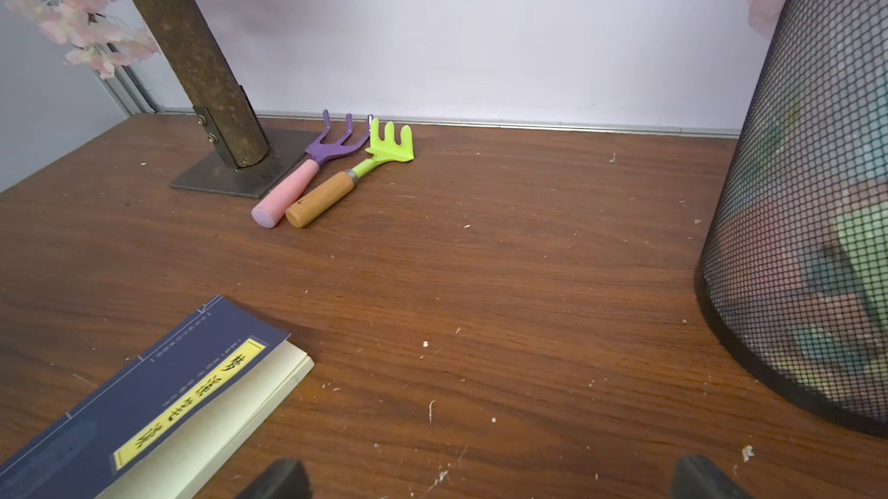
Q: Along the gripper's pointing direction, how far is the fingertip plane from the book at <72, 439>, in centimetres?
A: 12.4
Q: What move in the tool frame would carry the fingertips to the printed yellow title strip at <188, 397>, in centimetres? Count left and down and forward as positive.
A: (+21.8, +13.3, +14.6)
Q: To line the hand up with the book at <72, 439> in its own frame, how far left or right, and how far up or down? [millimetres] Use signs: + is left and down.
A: (+295, +149)
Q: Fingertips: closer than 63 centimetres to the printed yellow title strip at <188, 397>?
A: Yes.
